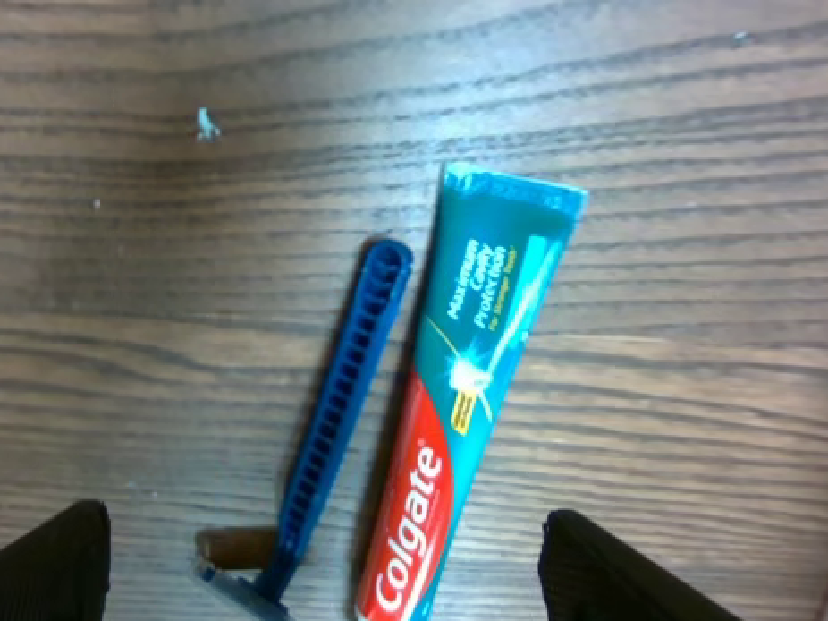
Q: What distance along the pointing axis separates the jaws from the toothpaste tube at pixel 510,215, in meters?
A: 0.069 m
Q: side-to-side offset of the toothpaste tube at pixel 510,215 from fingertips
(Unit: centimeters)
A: right: 4.5 cm
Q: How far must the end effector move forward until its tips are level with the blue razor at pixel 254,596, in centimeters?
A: 4.7 cm
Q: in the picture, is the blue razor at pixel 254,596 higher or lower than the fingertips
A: lower
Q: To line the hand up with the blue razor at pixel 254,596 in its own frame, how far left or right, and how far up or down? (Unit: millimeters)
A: left: 22 mm / down: 75 mm
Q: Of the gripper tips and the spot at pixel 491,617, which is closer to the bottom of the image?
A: the spot at pixel 491,617
